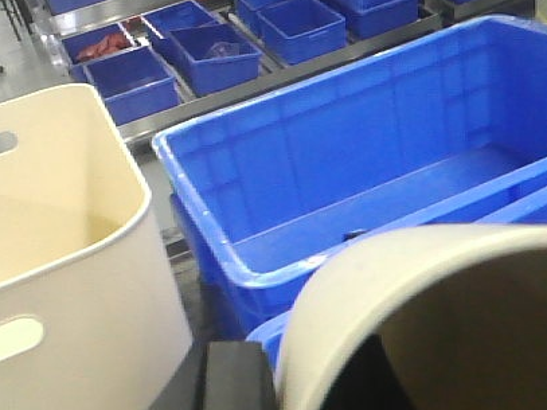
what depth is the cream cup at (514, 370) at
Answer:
0.16 metres
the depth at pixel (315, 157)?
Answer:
0.75 metres
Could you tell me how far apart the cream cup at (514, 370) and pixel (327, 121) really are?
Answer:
0.60 metres
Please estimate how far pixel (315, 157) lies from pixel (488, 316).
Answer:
0.60 metres
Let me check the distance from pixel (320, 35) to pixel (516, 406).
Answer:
3.10 metres
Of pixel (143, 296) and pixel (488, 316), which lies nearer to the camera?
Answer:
pixel (488, 316)
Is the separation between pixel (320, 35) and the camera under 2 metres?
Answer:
nope
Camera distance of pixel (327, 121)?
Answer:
0.74 metres
